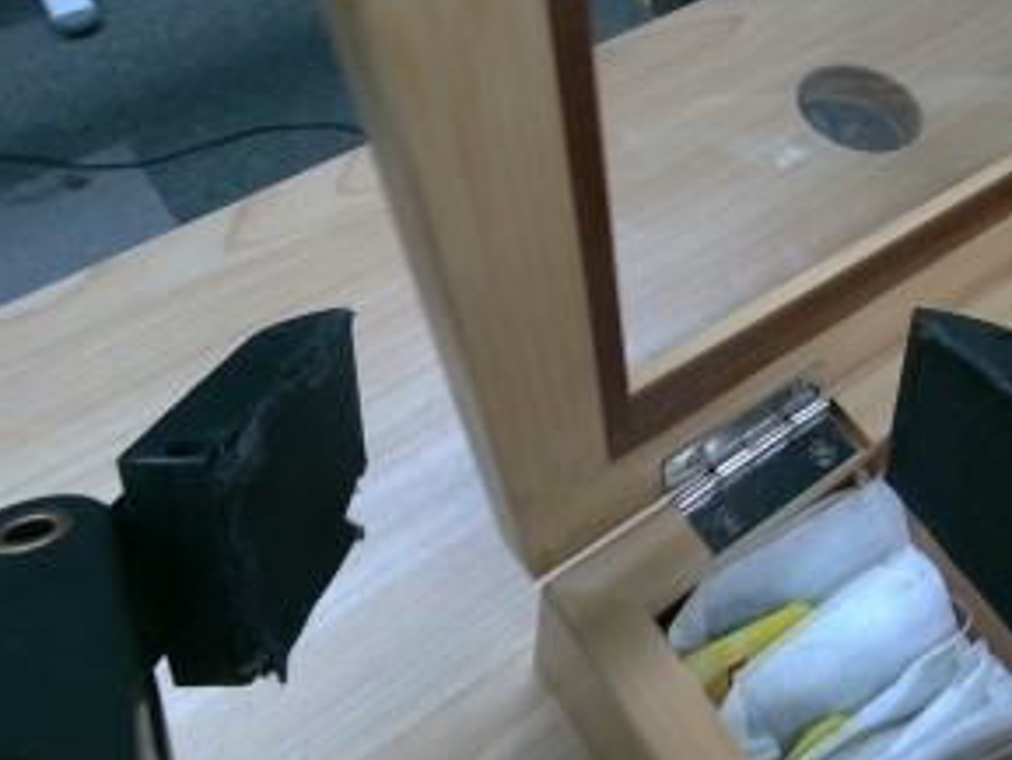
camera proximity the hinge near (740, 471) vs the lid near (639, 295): hinge
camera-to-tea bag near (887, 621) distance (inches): 5.9
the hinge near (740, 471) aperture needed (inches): 0.7
